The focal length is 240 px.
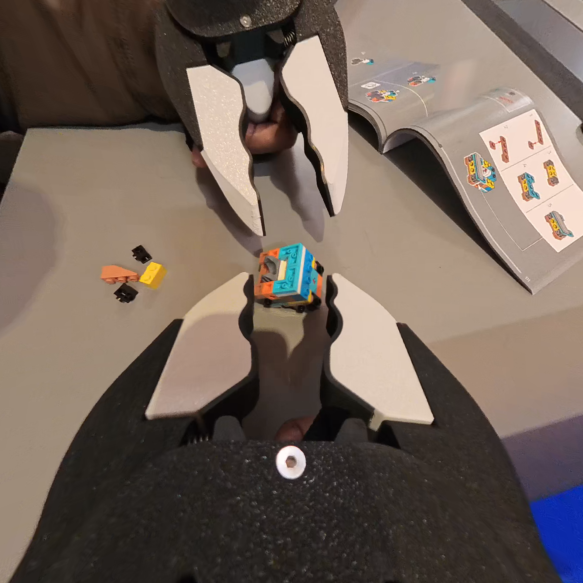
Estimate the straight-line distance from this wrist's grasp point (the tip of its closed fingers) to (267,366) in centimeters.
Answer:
5.9

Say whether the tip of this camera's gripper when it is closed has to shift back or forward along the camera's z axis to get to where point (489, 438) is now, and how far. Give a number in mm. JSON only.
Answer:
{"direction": "back", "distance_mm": 86}

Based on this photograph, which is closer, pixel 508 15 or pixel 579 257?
pixel 579 257

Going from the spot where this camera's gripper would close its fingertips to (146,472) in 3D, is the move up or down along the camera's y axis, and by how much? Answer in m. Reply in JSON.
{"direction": "down", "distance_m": 0.044}

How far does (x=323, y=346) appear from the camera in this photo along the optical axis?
162mm

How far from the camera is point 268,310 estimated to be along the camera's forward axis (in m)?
0.17

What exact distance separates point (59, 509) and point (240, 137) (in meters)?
0.16

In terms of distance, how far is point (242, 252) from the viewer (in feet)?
0.62

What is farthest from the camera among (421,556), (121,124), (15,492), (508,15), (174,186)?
(508,15)

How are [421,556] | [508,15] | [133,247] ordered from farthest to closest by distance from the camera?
[508,15], [133,247], [421,556]

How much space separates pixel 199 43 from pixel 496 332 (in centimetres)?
25.0

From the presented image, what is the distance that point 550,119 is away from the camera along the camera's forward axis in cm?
26.3

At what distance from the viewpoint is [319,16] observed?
132 millimetres

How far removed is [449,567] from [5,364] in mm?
233

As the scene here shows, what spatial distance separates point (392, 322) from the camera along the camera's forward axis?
0.308 ft

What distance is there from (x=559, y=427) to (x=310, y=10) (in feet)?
0.90

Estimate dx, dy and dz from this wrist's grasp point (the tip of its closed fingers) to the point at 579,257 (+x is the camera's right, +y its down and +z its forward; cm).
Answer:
(22.7, -1.9, 4.8)

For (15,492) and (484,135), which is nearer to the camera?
(15,492)

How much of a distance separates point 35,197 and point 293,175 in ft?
0.72

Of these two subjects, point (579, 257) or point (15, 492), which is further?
point (579, 257)

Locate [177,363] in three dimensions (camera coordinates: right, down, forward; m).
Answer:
(-0.035, 0.022, 0.075)

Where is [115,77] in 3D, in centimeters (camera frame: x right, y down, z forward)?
(-15.1, -18.4, 21.0)

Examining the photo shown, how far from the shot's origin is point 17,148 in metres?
0.27

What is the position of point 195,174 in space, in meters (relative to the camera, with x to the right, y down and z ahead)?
(-0.087, -0.105, 0.221)

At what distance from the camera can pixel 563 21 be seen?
1.159 ft

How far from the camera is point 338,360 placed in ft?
0.25

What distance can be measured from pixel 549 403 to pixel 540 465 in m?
0.04
